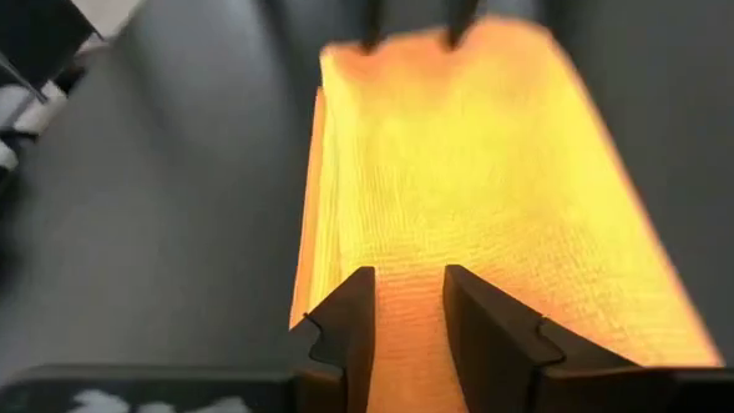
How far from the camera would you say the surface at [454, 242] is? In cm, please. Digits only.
13.7
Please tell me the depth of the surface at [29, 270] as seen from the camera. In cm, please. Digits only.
19.0
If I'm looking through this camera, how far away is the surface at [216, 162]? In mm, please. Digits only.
201
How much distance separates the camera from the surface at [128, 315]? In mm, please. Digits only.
162
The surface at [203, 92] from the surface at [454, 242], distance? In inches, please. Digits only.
7.1
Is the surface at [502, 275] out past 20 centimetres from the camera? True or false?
False.
